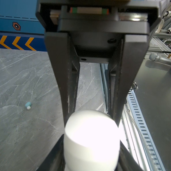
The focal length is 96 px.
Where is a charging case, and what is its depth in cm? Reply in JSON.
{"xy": [92, 141], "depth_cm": 6.3}
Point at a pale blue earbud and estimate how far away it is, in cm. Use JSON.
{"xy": [28, 105], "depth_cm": 34.9}
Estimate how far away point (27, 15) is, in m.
0.540
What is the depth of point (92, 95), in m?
0.414
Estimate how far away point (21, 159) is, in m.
0.260
